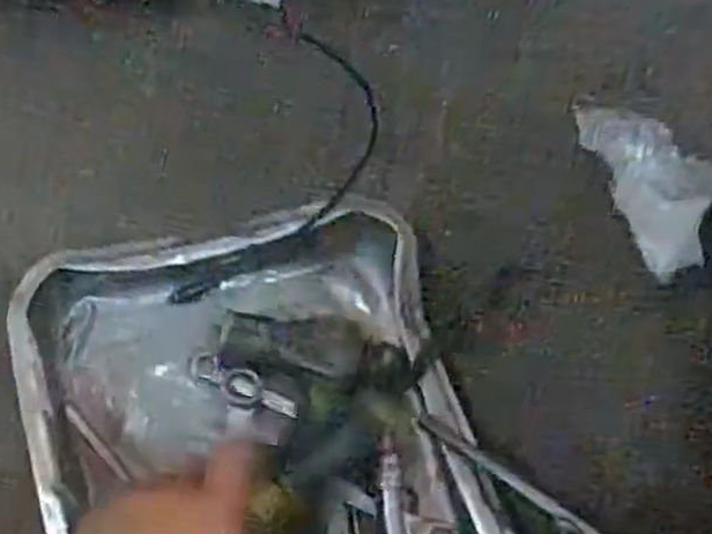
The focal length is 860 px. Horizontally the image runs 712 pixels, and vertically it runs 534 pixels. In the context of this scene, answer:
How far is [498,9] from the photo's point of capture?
0.672 m

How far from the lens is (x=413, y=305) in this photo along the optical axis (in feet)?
1.776

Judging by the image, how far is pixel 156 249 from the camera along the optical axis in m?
0.526

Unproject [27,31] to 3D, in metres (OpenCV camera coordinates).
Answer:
(-0.251, -0.181, 0.649)

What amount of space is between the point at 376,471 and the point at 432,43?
0.336m

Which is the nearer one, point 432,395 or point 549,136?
point 432,395

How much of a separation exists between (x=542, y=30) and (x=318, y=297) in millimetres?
262

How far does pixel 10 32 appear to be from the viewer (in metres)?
0.643

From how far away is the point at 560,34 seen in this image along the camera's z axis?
2.185 ft

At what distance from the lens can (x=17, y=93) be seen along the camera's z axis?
0.657m

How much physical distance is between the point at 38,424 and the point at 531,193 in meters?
0.382

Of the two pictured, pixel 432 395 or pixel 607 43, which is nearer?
pixel 432 395

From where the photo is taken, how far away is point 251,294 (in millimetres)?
550

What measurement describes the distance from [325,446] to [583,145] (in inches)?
11.53

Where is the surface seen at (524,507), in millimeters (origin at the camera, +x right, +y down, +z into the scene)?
(93, 136, 492)

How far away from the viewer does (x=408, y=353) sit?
20.95 inches

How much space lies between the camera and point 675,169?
626 millimetres

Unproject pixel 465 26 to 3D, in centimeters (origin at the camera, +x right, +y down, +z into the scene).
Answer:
(7.6, -17.4, 67.6)

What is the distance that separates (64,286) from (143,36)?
9.36 inches

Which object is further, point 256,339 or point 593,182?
point 593,182

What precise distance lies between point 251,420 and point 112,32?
32.9cm
